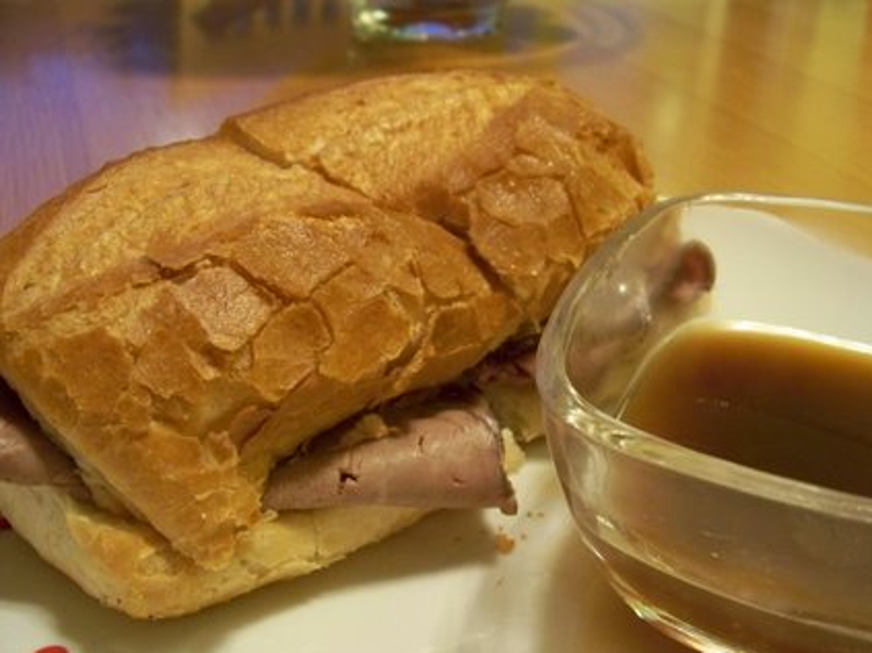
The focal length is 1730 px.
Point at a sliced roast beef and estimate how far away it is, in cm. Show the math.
Location: (403, 462)
Edges: (269, 483), (501, 448)
Span in the image = sqrt((501 - 269)^2 + (483 - 448)^2) = 235 px
True span: about 5.2 cm
Distance = focal length * true span / span in the image = 1730 * 5.2 / 235 = 38.3 cm
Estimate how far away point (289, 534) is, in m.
0.37
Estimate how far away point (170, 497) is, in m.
0.35
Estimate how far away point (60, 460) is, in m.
0.36
